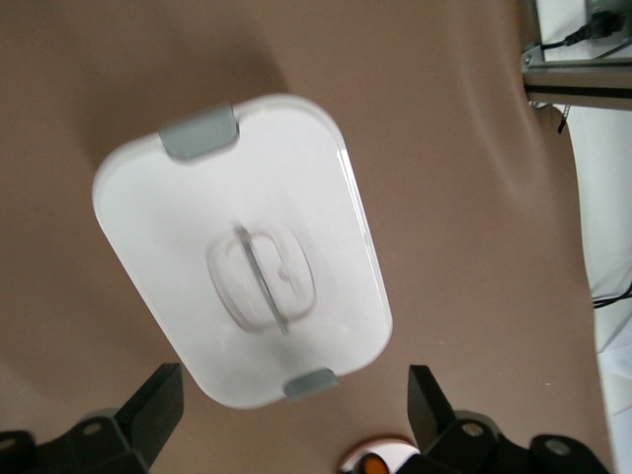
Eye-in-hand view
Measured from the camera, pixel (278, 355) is 435 millimeters away.
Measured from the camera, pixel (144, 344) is 569 millimeters away.
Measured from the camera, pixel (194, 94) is 452 millimeters away.
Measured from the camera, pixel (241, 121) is 326 millimeters away.
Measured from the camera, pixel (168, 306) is 387 millimeters away.
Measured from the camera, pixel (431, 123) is 520 millimeters away.
